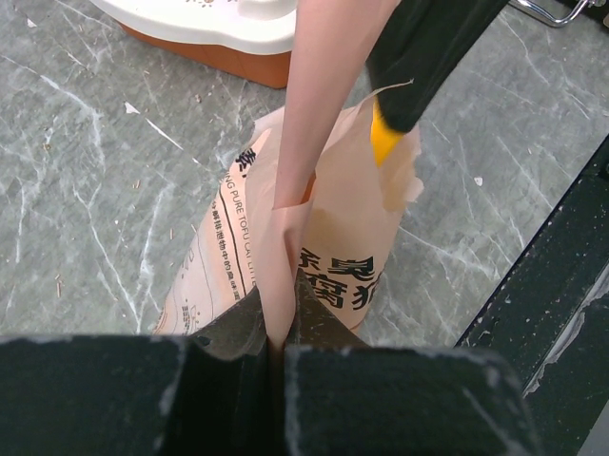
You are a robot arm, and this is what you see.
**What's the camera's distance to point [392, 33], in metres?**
0.145 m.

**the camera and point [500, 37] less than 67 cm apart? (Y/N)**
Y.

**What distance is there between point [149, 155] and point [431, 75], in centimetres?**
32.8 cm.

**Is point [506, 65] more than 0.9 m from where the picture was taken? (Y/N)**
N.

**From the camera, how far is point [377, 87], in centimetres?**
15.9 cm.

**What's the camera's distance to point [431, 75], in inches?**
6.1 in.

